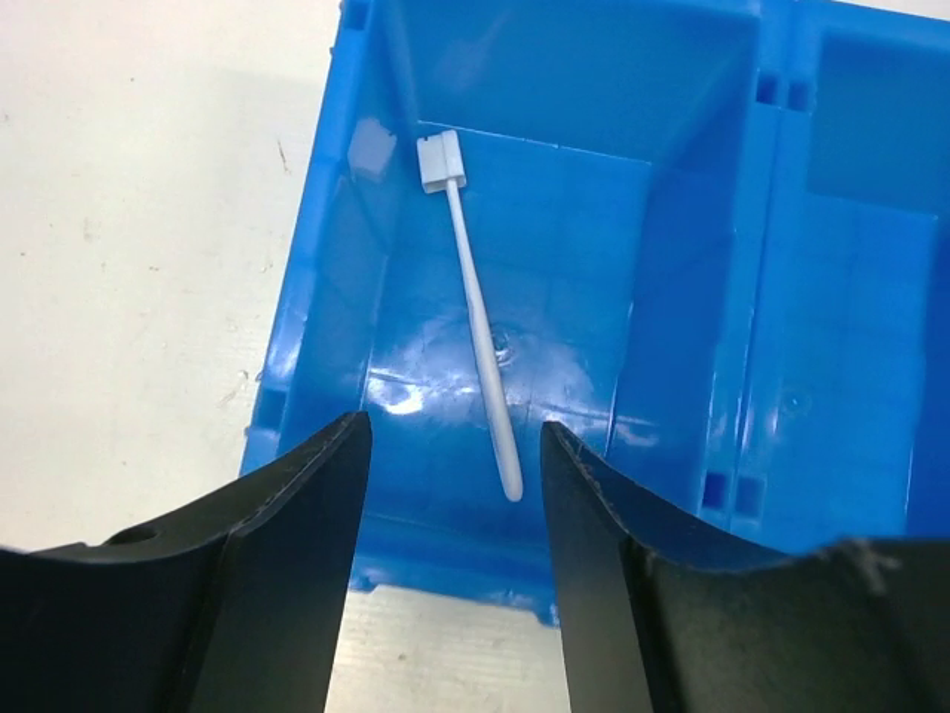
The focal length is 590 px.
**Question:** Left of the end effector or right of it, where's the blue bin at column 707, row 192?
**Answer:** In the photo, the blue bin at column 707, row 192 is found to the right of the gripper.

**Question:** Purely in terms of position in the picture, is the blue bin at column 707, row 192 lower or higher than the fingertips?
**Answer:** In the picture, the blue bin at column 707, row 192 appears higher than the fingertips.

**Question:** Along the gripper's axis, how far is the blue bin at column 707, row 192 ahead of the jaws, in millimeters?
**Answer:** Counting only the direction the gripper points, the blue bin at column 707, row 192 is ahead of the jaw tips by 109 mm.

